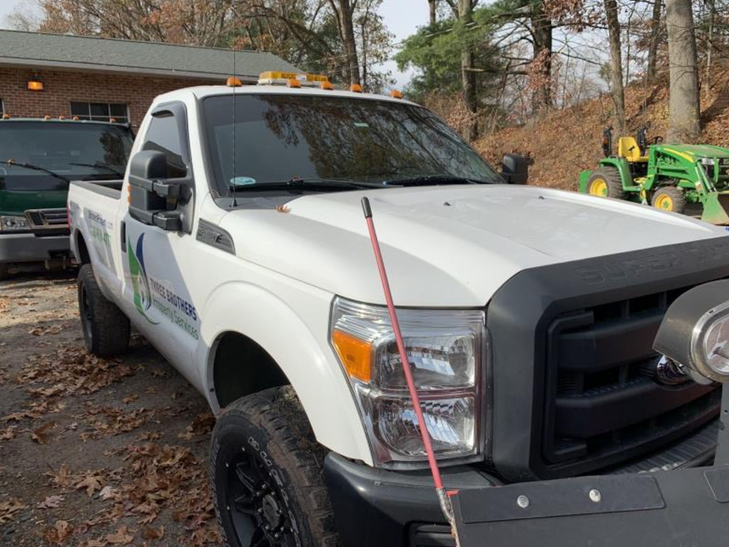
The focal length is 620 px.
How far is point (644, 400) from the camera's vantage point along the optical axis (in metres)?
1.95

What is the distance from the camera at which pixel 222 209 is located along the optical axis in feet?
9.06

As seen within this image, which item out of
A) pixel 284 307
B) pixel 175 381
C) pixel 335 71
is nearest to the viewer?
pixel 284 307

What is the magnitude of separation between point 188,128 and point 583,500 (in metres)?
2.66

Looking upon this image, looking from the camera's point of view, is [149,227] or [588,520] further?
[149,227]

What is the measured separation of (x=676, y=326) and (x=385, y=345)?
2.45 feet

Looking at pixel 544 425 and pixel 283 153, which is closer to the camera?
pixel 544 425

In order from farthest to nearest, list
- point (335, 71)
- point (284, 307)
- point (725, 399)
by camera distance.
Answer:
point (335, 71), point (284, 307), point (725, 399)

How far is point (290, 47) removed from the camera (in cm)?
3169

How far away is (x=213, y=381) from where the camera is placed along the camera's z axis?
2778mm

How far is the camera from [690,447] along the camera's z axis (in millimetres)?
2105

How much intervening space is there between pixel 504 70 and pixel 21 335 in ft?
69.5

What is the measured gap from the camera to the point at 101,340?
16.7ft

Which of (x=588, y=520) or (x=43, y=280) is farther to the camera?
(x=43, y=280)

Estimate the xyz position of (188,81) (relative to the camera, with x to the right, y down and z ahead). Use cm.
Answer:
(-535, -582, 1896)

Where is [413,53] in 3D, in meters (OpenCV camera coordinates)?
(1.80, -8.03, 22.82)

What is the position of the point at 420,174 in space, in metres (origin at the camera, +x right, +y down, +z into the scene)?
(0.30, -0.54, 3.40)

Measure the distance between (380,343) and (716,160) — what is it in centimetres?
1168

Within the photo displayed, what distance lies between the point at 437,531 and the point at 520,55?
24.9 meters

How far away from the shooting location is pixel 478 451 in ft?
5.96

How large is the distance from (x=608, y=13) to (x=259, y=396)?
18.1 m

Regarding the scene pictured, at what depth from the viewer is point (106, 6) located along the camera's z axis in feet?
104

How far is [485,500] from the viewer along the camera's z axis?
1.39 meters
